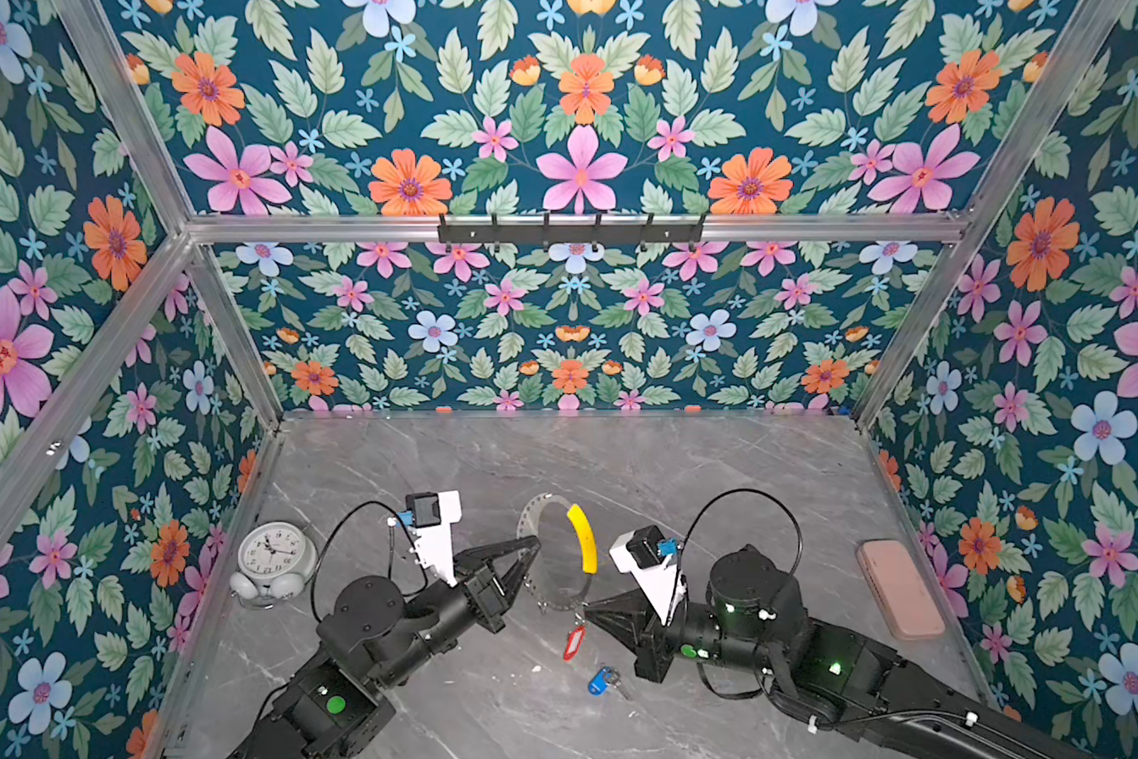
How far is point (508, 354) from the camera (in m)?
1.160
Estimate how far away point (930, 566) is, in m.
1.076
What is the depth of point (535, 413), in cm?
125.6
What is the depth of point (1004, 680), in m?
0.914
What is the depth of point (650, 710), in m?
0.873
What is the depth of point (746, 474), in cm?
114.1
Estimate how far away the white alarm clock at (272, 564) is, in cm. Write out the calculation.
Edge pixels: (260, 605), (285, 523)
Real size ~ 13.4 cm
Size in the image = sqrt((285 - 260)**2 + (605 - 523)**2) = 86 px
Focal length ~ 620 px
Distance from the camera = focal length * real size / size in the image = 620 * 13.4 / 86 = 96.6 cm
